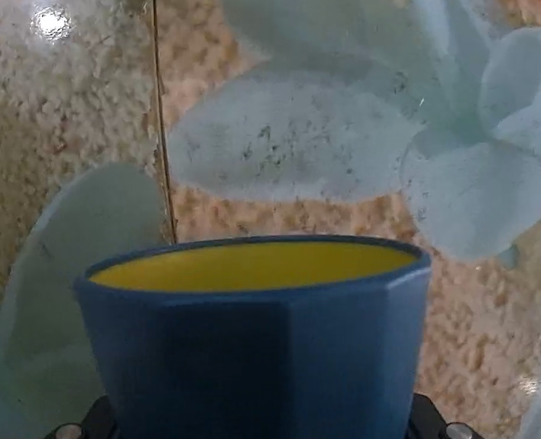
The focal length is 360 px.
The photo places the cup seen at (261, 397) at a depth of 1.9 inches.
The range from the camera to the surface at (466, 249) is 4.6 inches.
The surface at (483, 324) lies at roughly 4.6 inches from the camera.
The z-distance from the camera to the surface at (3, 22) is 4.8 inches.
